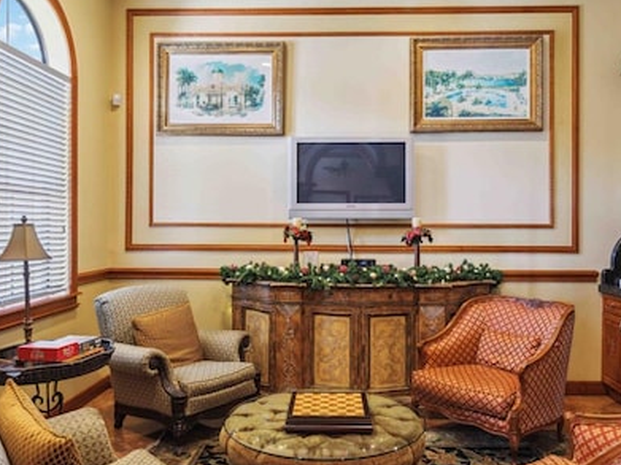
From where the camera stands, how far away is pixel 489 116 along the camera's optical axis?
4.29 meters

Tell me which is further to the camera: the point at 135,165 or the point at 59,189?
the point at 135,165

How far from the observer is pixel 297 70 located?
4412 millimetres

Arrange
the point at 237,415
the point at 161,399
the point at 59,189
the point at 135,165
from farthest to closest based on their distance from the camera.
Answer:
1. the point at 135,165
2. the point at 59,189
3. the point at 161,399
4. the point at 237,415

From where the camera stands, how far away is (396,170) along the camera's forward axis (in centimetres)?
425

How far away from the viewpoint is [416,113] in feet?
14.2

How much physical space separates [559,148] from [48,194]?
396 cm

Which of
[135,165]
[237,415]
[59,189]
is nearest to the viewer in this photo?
[237,415]

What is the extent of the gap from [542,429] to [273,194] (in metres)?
2.65

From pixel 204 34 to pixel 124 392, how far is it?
2951 mm

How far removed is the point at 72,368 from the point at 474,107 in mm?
3507

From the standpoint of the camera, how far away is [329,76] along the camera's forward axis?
14.4 ft

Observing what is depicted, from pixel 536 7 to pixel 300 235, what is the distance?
2.72m

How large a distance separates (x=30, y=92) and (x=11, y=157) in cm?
49

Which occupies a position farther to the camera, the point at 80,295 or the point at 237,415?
the point at 80,295

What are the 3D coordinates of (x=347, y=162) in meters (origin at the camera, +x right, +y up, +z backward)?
(0.30, 0.58, -4.28)

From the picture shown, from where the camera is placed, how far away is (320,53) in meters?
4.39

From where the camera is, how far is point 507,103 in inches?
169

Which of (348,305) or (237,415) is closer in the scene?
(237,415)

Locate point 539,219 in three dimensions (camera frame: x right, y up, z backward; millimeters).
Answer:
(1904, 106, -4279)

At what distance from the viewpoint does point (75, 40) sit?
3955 millimetres

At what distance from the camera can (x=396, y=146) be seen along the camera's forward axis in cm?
425

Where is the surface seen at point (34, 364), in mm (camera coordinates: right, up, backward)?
(-1363, -651, -2588)
